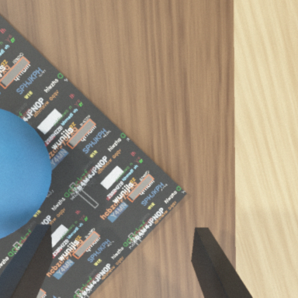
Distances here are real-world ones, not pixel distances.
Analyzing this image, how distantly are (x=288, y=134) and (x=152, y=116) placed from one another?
4.27 inches

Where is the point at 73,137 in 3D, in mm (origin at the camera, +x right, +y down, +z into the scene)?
(-49, -7, 154)

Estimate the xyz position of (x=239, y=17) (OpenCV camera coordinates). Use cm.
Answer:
(6.4, -9.3, 17.8)

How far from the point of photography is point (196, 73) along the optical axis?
17.6 cm

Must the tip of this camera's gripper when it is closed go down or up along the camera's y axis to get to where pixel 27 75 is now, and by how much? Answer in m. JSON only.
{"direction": "up", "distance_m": 0.091}

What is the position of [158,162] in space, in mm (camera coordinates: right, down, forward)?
(7, 10, 179)

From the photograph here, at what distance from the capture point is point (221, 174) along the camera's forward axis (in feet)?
0.622

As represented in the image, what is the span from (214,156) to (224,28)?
91 millimetres

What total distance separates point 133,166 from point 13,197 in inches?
3.21

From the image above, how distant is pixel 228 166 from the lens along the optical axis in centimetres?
19.0

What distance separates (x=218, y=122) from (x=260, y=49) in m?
0.061

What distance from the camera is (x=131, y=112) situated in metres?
0.170

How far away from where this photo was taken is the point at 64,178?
0.513 ft

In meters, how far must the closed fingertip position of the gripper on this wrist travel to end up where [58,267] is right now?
0.074

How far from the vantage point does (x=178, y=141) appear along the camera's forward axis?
18.0 centimetres

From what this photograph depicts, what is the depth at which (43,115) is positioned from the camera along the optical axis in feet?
0.488

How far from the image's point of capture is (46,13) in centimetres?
15.2

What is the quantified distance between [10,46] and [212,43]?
0.436ft

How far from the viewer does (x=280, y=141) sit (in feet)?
0.645

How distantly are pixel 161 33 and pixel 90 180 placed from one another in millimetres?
111
